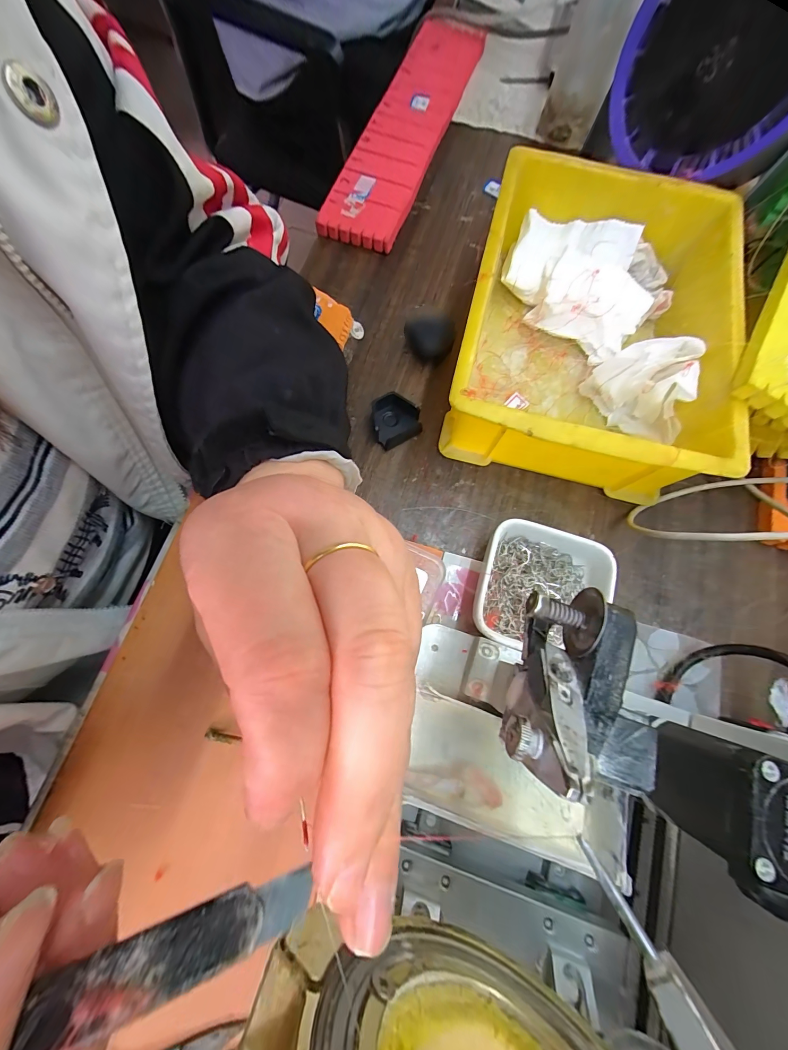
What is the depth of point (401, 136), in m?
0.36
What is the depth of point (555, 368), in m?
0.23
